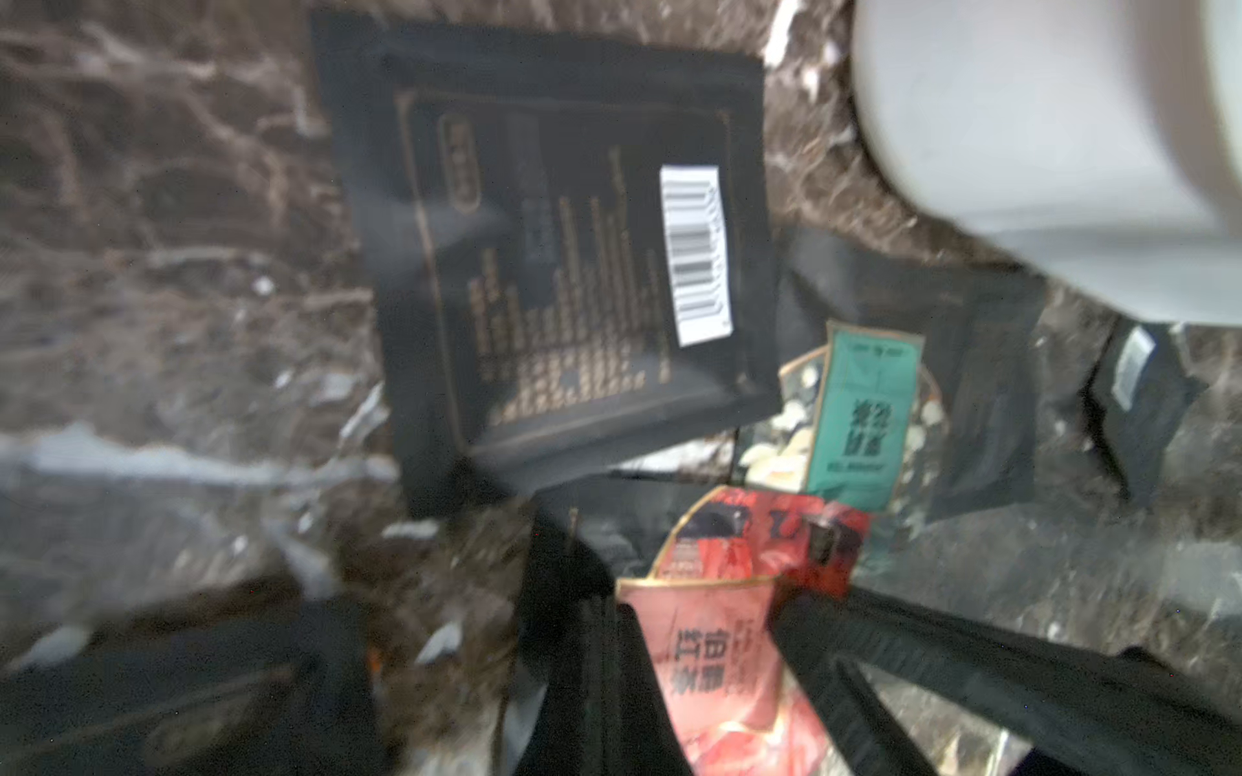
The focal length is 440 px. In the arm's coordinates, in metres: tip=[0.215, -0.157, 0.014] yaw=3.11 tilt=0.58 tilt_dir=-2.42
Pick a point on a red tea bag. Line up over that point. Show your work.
Red tea bag: at (719, 665)
Where the gripper would land: (605, 616)
Gap right in the image ≈ 0.024 m
Gap up in the image ≈ -0.012 m
Image right, in the arm's axes = (cos(yaw), sin(yaw)) = (cos(3.11), sin(3.11)) = (-1.000, 0.032)
Image up, in the arm's axes = (-sin(yaw), cos(yaw)) = (-0.032, -1.000)
Move = gap right · image right + gap up · image up = 0.024 · (-1.000, 0.032) + (-0.012) · (-0.032, -1.000) = (-0.024, 0.013) m
New position = tip + move = (0.215, -0.157) + (-0.024, 0.013) = (0.191, -0.144) m
Length of the move = √((-0.024)² + 0.013²) = 0.027 m
Lined up before the move (within 0.02 m)? 0.027 ≥ 0.02, so no
